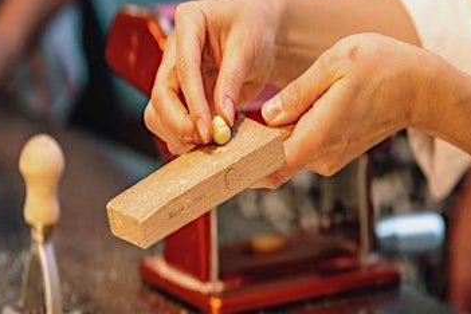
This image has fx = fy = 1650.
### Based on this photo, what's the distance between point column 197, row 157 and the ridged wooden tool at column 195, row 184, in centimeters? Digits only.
4.6

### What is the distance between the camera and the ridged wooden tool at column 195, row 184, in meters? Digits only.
1.133

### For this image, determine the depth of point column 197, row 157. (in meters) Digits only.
1.175

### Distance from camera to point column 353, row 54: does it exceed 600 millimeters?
Yes

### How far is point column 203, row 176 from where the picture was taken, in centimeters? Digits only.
114.0

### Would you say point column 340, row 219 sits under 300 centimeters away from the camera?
Yes

